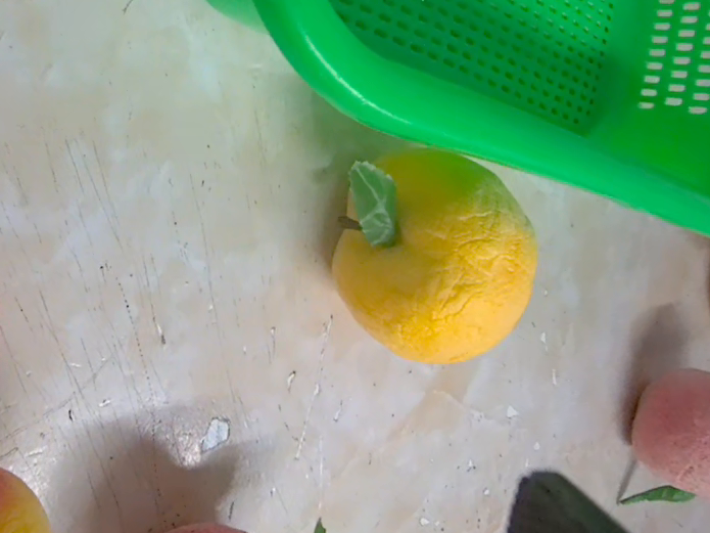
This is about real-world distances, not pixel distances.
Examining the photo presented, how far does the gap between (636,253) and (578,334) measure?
0.069 m

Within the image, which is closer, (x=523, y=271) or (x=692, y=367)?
(x=523, y=271)

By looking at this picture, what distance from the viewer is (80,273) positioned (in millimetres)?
221

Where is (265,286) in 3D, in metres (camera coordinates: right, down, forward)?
(-0.038, 0.007, 0.281)

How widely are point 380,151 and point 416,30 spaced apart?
0.170 ft

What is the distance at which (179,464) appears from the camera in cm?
26.9

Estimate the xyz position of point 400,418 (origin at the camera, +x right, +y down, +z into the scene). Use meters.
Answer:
(0.017, 0.064, 0.357)

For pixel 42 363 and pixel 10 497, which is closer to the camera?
pixel 10 497

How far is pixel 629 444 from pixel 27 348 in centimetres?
42.1

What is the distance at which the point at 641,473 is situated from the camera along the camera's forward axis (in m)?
0.544

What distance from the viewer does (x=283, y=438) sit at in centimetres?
30.5

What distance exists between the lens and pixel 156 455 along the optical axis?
261mm

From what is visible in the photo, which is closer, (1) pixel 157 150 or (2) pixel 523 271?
(1) pixel 157 150

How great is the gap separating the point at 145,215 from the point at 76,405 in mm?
66

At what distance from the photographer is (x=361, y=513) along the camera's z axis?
351 millimetres

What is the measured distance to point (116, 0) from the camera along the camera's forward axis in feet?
0.682

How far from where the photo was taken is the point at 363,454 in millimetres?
343

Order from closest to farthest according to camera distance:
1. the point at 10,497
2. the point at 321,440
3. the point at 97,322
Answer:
the point at 10,497
the point at 97,322
the point at 321,440

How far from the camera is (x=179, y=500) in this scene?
27.3cm

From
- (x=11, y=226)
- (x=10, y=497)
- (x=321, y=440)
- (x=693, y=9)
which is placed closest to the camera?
(x=10, y=497)

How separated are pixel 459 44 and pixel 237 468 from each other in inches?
7.83

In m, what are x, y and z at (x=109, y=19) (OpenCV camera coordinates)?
(-0.080, -0.076, 0.208)

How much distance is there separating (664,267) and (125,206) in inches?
15.54
